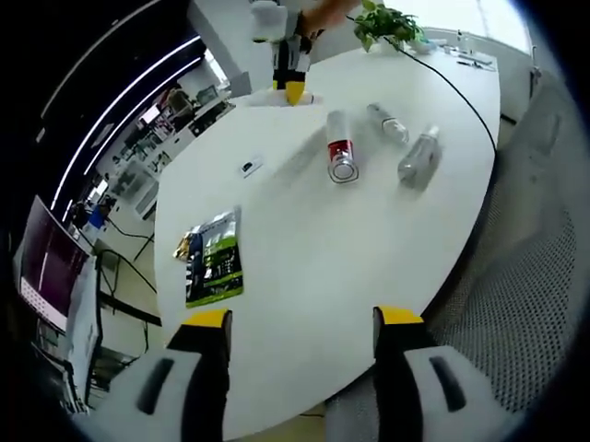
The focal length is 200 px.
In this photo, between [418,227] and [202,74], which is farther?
[202,74]

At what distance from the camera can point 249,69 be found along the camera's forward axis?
81.68 inches

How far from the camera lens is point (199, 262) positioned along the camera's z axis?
28.0 cm

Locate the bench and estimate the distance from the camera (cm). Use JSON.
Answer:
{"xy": [313, 249], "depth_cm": 21.8}

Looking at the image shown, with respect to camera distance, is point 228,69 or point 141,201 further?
point 228,69

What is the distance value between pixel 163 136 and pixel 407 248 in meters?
3.42

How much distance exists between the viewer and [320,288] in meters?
0.19

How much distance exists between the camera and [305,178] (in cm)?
29.6

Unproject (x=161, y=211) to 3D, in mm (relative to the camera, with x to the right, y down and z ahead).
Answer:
(-432, -32, 506)

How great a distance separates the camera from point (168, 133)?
238.0 cm

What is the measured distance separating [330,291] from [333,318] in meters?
0.03

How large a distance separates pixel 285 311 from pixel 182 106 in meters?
3.71

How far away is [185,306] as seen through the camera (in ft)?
0.80

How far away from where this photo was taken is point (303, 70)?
0.785 ft

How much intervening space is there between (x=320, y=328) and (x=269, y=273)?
89mm

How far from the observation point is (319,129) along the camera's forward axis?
37.3cm

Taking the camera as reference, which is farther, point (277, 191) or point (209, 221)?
point (209, 221)

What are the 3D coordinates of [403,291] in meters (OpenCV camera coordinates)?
(0.096, 0.064, 0.152)
